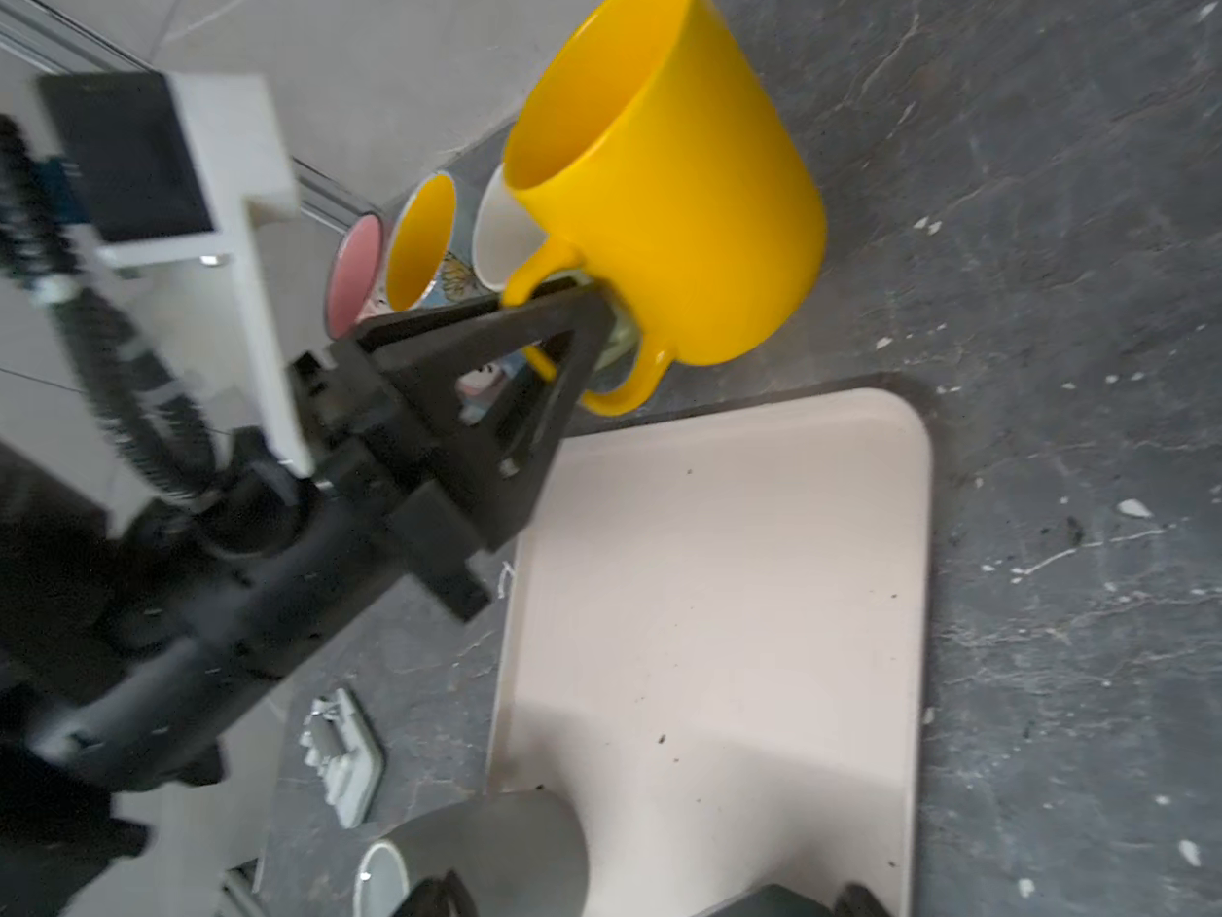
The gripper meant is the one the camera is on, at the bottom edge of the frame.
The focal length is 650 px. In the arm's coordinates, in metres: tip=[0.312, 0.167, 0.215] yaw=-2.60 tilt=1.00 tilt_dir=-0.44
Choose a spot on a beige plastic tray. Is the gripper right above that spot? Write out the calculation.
Beige plastic tray: pixel (711, 660)
Spot straight below the gripper: (996, 817)
Offset right in the image ~ -0.123 m
Offset up in the image ~ 0.066 m
Image right, in the arm's axes = (cos(yaw), sin(yaw)) = (cos(-2.60), sin(-2.60)) = (-0.857, -0.516)
Image up, in the arm's axes = (-sin(yaw), cos(yaw)) = (0.516, -0.857)
Move = offset right * image right + offset up * image up = -0.123 * (-0.857, -0.516) + 0.066 * (0.516, -0.857) = (0.139, 0.007) m
Goal = tip + move = (0.312, 0.167) + (0.139, 0.007) = (0.451, 0.174) m
Length of the move = sqrt(0.139**2 + 0.007**2) = 0.139 m
Lined up (within 0.02 m)? 0.139 >= 0.02, so no
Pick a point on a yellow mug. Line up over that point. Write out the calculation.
Yellow mug: pixel (659, 177)
Spot straight below the gripper: (996, 817)
Offset right in the image ~ -0.025 m
Offset up in the image ~ 0.172 m
Image right, in the arm's axes = (cos(yaw), sin(yaw)) = (cos(-2.60), sin(-2.60)) = (-0.857, -0.516)
Image up, in the arm's axes = (-sin(yaw), cos(yaw)) = (0.516, -0.857)
Move = offset right * image right + offset up * image up = -0.025 * (-0.857, -0.516) + 0.172 * (0.516, -0.857) = (0.110, -0.135) m
Goal = tip + move = (0.312, 0.167) + (0.110, -0.135) = (0.422, 0.032) m
Length of the move = sqrt(0.110**2 + (-0.135)**2) = 0.174 m
Already lined up (within 0.02 m)? 0.174 >= 0.02, so no
